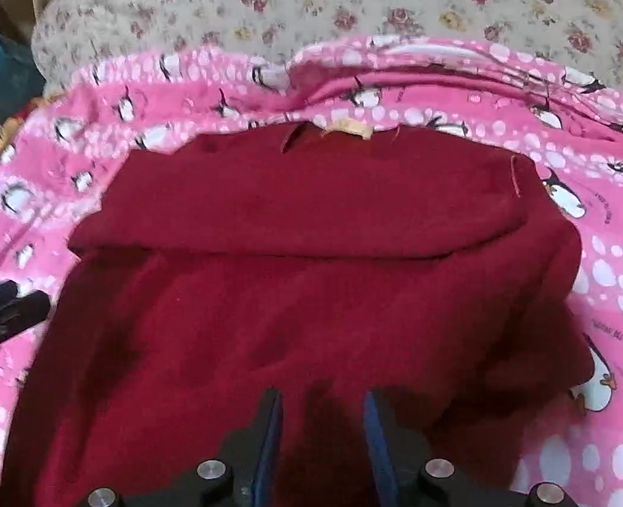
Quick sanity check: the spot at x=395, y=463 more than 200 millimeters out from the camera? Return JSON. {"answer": false}
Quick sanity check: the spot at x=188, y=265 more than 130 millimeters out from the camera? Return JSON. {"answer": true}
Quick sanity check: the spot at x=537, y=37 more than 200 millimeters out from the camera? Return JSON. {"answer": true}
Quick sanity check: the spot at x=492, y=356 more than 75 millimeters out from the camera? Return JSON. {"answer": true}
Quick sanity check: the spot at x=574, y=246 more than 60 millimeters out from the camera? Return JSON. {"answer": true}
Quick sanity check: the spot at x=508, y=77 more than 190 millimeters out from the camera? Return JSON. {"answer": true}
